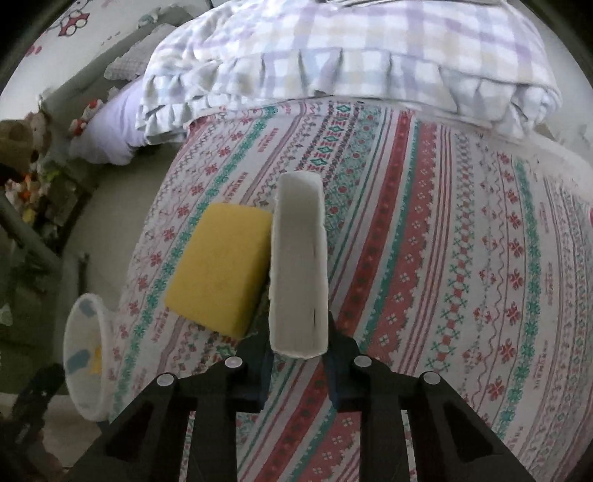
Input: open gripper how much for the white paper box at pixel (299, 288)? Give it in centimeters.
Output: 2.4 cm.
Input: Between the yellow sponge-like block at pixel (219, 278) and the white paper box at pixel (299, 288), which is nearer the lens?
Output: The white paper box.
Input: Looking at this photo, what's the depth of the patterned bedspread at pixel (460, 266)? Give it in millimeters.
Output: 134 mm.
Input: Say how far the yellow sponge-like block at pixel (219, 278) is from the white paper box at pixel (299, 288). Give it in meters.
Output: 0.064 m.
